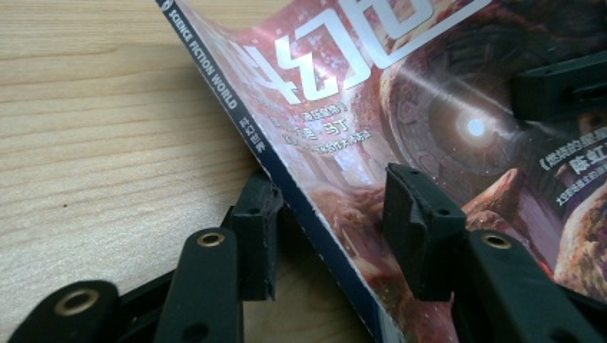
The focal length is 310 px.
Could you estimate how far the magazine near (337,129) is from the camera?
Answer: ~4.9 in.
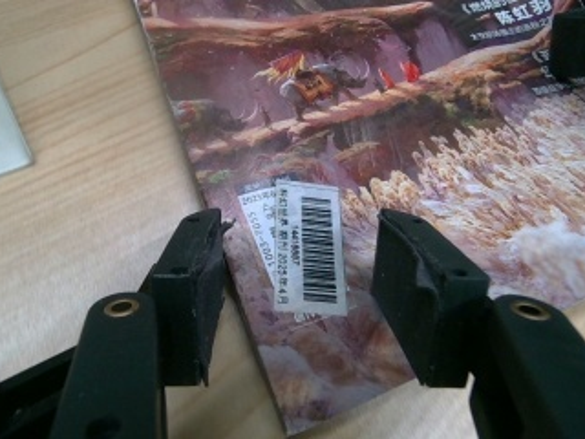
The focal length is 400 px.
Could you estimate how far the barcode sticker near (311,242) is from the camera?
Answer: ~3.9 in.
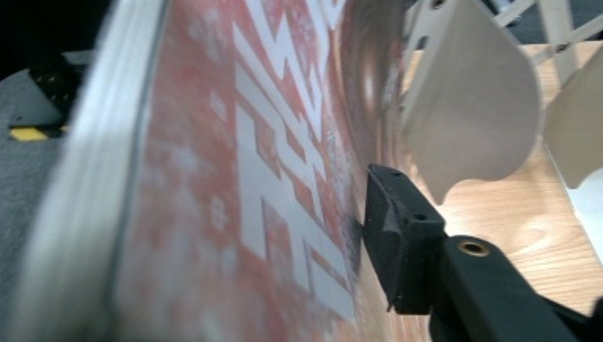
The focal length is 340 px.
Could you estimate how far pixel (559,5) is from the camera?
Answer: ~9.0 in.
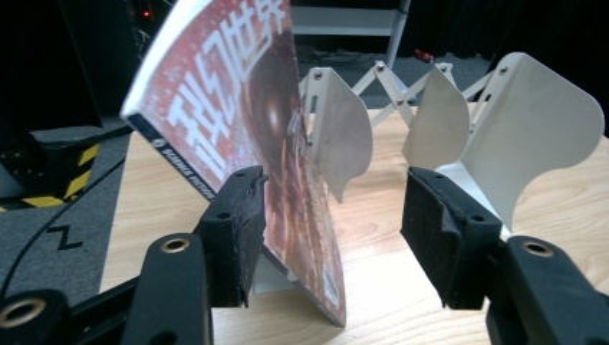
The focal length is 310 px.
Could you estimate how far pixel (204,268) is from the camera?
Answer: ~2.4 in.
